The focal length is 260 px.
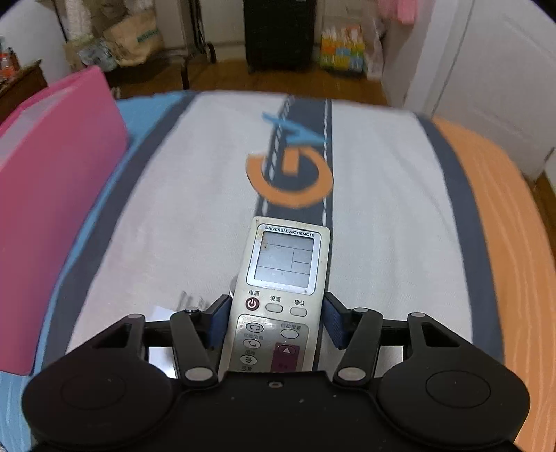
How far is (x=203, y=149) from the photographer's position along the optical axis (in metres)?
0.253

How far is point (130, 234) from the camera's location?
0.202 metres

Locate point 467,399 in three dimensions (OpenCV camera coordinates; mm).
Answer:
(45, 36, 39)

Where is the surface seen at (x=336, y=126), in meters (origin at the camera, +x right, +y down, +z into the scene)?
(0.071, -0.134, 0.271)

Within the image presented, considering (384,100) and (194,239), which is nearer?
(194,239)

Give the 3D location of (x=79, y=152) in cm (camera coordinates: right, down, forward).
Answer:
(-18.9, -8.8, 18.7)

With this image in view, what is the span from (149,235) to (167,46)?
1.724 metres

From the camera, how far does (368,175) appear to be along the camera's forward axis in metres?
0.228

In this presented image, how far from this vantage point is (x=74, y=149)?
0.180m

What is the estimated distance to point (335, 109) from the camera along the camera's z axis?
0.298 metres

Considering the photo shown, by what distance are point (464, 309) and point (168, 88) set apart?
1.546 metres

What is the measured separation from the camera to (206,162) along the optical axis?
242 millimetres

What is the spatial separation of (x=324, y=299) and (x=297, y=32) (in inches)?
55.62

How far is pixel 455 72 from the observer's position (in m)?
0.698

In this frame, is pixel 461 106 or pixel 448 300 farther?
pixel 461 106

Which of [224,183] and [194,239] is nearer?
[194,239]

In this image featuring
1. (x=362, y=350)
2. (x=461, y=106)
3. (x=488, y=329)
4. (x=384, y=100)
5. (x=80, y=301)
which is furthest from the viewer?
(x=384, y=100)

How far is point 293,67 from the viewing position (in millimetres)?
1210

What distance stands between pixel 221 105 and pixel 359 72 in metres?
1.391

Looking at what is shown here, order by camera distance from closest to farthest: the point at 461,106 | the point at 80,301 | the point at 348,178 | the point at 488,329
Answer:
the point at 488,329, the point at 80,301, the point at 348,178, the point at 461,106

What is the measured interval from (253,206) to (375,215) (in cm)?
10.3

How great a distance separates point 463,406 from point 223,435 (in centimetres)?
5.2

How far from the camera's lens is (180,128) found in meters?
0.279
